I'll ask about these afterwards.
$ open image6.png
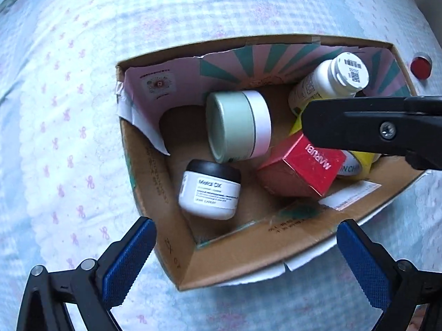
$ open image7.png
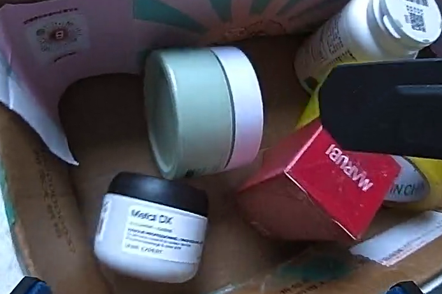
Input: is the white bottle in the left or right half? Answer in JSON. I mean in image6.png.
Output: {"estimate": "right"}
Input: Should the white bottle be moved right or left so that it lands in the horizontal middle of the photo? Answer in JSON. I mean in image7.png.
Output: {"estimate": "left"}
